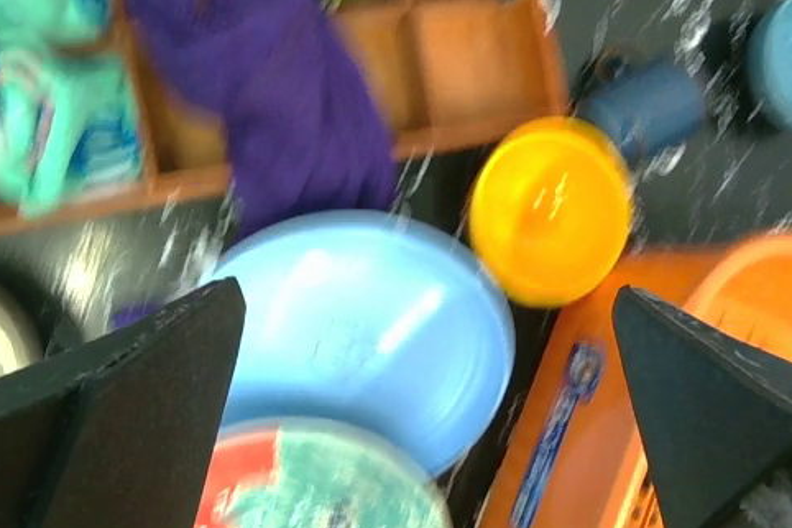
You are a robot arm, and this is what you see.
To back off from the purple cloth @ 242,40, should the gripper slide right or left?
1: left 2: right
2: right
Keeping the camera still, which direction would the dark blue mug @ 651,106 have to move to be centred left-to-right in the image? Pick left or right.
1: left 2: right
1: left
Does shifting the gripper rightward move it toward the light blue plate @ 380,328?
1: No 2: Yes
1: No
